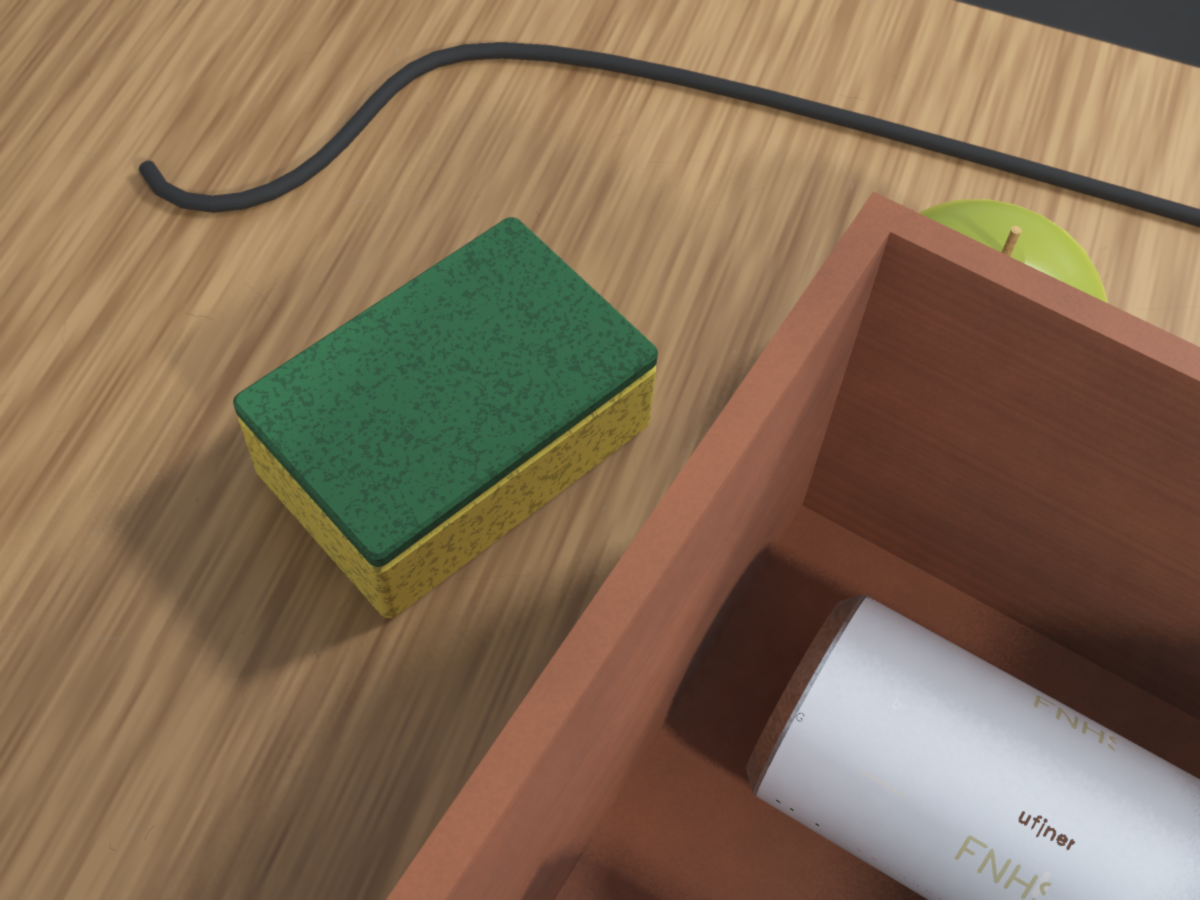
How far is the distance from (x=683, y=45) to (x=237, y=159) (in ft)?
0.494

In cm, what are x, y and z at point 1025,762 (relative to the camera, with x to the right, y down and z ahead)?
(8.9, 6.6, 30.9)

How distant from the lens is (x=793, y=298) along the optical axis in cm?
43.8

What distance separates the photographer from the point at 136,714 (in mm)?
366

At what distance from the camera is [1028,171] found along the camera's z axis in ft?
1.515

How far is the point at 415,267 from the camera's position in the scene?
439 mm

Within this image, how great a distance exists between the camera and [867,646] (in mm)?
322

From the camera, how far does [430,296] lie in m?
0.389

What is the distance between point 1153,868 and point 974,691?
0.162ft

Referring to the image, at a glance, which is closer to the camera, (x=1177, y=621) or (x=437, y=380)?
(x=1177, y=621)

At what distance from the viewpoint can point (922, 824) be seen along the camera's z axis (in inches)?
12.26

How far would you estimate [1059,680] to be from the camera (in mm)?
376

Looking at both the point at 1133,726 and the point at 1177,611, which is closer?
the point at 1177,611

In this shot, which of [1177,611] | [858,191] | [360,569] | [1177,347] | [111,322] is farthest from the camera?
[858,191]

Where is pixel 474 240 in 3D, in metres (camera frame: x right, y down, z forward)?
(-0.034, -0.057, 0.399)

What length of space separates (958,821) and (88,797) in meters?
0.204

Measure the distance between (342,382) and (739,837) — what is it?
149 millimetres

